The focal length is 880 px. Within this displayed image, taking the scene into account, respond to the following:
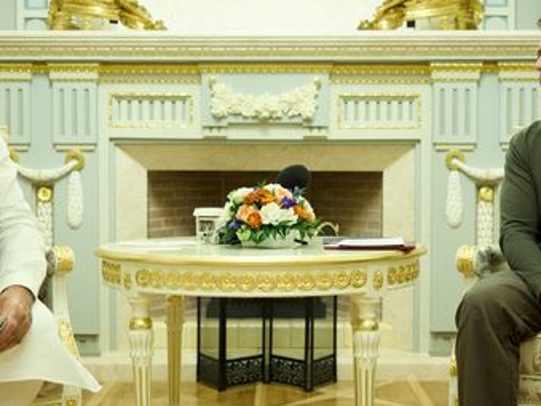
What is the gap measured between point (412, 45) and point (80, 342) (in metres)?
2.14

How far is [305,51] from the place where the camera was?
13.7 feet

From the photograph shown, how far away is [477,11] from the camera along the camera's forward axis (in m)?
4.36

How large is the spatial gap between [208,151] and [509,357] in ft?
8.37

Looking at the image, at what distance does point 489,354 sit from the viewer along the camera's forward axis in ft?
6.92

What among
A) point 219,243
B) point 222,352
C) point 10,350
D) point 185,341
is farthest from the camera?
point 185,341

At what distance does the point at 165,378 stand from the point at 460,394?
84.3 inches

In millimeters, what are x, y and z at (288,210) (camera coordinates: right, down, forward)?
(53, 22, 2632)

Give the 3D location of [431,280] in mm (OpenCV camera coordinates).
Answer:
(784, 378, 4257)

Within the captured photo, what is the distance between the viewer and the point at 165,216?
4.98m

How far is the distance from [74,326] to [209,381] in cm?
83

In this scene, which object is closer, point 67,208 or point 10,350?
point 10,350

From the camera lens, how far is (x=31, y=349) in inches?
80.6

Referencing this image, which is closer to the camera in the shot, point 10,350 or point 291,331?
point 10,350

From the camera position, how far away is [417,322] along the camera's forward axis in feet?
14.1

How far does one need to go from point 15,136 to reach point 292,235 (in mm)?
2093

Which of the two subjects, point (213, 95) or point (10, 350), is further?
point (213, 95)

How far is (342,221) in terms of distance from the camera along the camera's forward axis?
16.9 ft

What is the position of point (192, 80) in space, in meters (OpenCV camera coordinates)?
(-0.38, -0.59, 4.27)

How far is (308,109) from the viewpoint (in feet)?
13.8

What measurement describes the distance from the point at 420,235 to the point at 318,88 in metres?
0.87

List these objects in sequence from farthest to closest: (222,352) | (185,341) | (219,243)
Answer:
(185,341), (222,352), (219,243)

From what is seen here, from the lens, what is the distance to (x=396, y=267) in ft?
8.10
